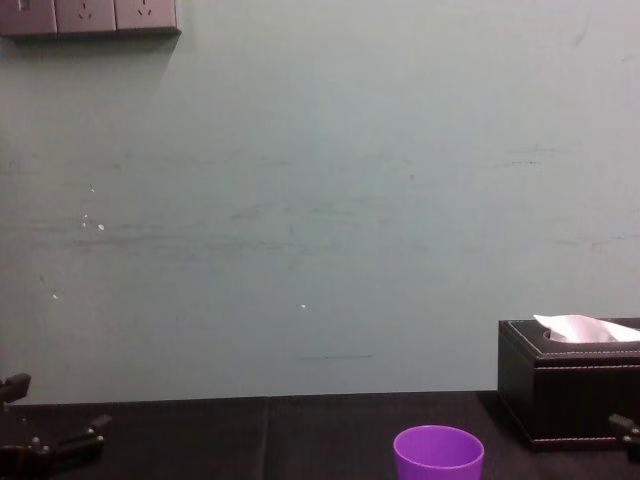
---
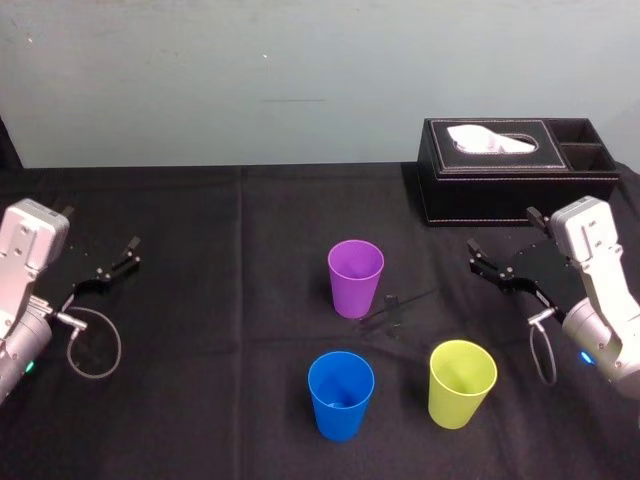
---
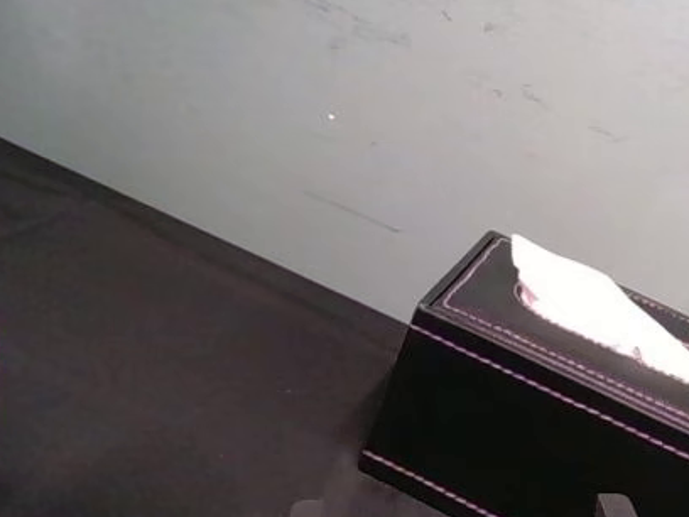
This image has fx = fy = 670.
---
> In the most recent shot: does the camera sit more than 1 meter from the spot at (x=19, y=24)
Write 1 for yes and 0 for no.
0
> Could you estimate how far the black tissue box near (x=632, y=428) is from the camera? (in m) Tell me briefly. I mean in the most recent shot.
0.249 meters, roughly.
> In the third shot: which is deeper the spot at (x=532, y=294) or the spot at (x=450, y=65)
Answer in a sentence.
The spot at (x=450, y=65) is further.
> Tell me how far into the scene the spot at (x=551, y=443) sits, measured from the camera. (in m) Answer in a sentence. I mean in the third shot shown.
It's about 0.267 meters away.
